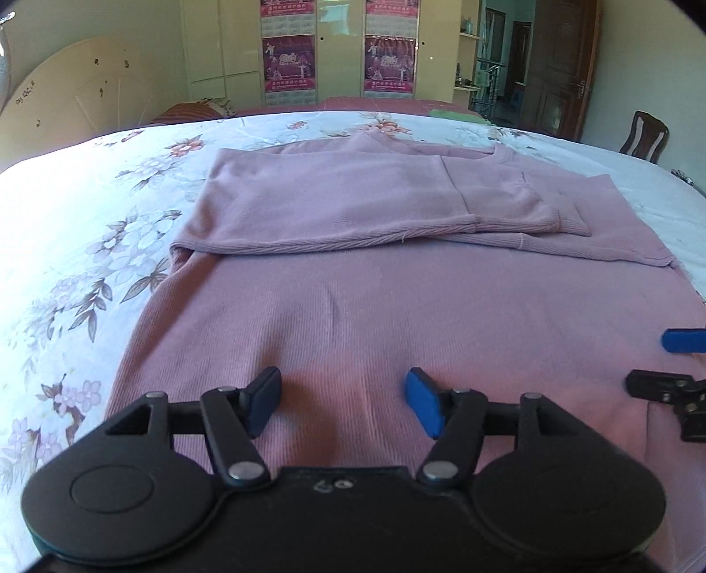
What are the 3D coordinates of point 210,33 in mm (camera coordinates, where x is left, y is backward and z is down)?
(996, -1675, -1963)

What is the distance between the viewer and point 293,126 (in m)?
0.448

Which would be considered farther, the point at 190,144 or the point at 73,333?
the point at 190,144

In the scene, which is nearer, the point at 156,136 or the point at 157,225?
the point at 157,225

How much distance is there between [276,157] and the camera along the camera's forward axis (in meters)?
0.339

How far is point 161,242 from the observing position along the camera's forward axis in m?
0.245

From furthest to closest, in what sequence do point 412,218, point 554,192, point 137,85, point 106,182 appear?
1. point 137,85
2. point 106,182
3. point 554,192
4. point 412,218

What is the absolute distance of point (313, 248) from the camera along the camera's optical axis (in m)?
0.224

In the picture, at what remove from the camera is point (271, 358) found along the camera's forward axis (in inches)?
6.43

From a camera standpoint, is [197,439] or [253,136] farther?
[253,136]

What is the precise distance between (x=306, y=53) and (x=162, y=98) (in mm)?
1088

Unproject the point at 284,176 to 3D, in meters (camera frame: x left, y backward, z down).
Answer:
(0.060, -0.304, -0.120)

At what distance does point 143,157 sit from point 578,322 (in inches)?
21.75

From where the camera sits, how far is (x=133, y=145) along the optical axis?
433mm

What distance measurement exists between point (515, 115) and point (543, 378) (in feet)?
16.576

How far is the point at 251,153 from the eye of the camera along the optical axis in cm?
34.5

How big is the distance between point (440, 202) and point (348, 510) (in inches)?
9.68

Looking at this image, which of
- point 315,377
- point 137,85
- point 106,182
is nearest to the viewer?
point 315,377

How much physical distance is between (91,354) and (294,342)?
136mm

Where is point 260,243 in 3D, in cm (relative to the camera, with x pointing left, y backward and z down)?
(5.9, -22.2, -3.9)

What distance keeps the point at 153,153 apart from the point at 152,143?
58 millimetres

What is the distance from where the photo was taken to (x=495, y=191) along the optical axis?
0.285 metres

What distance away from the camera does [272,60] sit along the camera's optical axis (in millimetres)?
1928
